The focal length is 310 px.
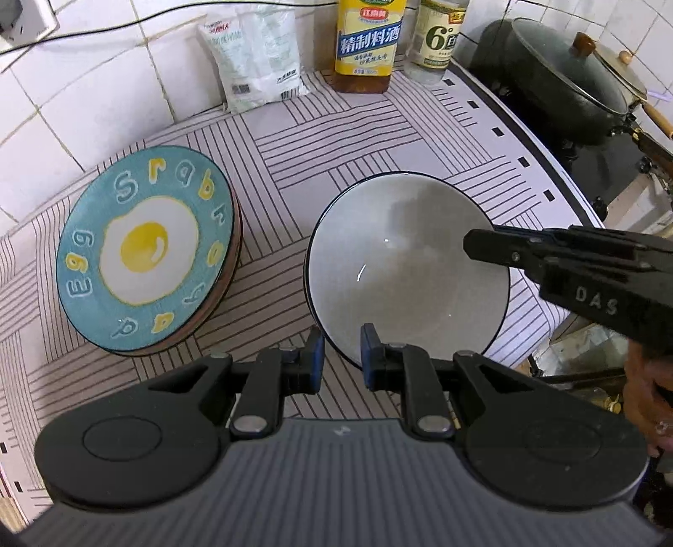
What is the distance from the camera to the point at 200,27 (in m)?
0.242

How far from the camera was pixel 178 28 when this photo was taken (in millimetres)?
242

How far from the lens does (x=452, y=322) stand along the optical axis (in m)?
0.193

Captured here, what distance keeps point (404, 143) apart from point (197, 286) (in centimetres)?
27.6

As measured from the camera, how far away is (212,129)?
0.345 m

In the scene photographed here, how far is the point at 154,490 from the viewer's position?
0.117 ft

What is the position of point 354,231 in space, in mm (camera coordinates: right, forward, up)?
(10, 198, 18)

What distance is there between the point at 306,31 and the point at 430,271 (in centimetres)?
34.7

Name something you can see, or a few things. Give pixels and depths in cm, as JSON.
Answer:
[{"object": "striped bench", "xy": [337, 139], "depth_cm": 34.6}, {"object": "white bowl", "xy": [406, 269], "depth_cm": 20.8}, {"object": "egg-pattern plate", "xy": [145, 253], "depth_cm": 25.9}]

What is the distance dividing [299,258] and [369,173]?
121mm

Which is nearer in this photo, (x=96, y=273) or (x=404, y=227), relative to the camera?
(x=404, y=227)

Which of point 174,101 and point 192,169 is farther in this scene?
point 174,101

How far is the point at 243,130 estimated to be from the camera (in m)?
0.345

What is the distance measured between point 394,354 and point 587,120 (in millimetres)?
497

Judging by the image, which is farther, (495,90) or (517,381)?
(495,90)

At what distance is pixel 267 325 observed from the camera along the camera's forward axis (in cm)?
26.5

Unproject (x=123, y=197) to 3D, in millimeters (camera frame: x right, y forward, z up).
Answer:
(-230, 274, 66)

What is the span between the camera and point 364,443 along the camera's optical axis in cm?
5.5
